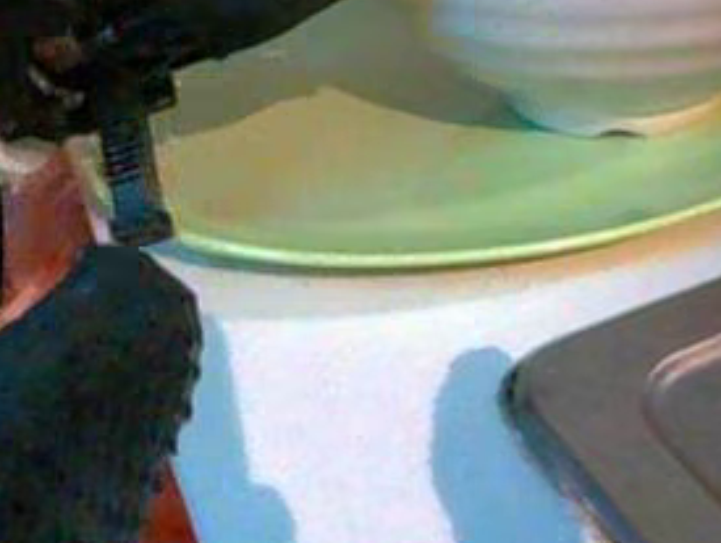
<question>Work out how far the spot at (279, 274) is from the camera's viewpoint. A rough figure will do.</question>
<answer>That's 27 cm.</answer>
<question>Which is the far one, the spot at (155, 300) or the spot at (580, 247)?</question>
<answer>The spot at (580, 247) is more distant.</answer>
<question>What's the camera's distance to the spot at (166, 40)? A rough figure will do.</question>
<answer>24 cm from the camera.</answer>
<question>Give me the range from the camera to the spot at (541, 491). A rough figure will do.</question>
<answer>The depth is 20 cm.</answer>
<question>The spot at (163, 45) is how far from the camera? A rough figure will do.</question>
<answer>Roughly 24 cm.</answer>
<question>distance from the spot at (279, 274) to the spot at (166, 40)? A rough figure will do.</question>
<answer>approx 7 cm</answer>
